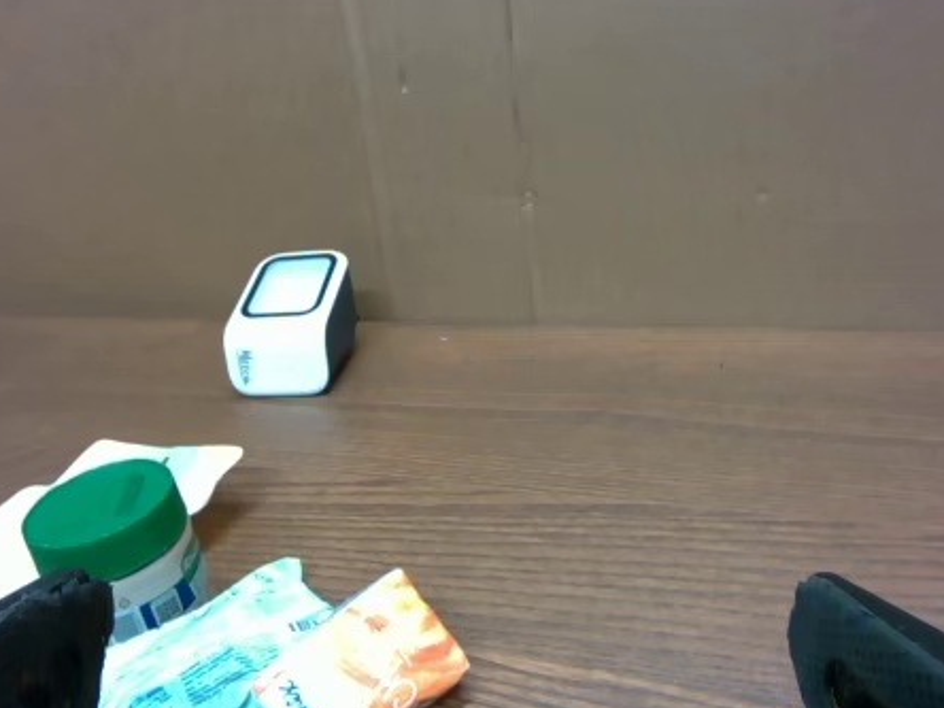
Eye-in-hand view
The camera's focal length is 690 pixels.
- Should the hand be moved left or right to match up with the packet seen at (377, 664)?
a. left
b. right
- a
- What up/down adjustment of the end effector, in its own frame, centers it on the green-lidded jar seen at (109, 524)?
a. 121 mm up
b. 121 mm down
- b
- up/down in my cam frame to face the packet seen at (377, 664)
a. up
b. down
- b
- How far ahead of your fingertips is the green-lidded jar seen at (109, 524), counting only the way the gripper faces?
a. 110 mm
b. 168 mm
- b
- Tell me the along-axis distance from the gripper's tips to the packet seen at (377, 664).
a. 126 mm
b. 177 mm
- a
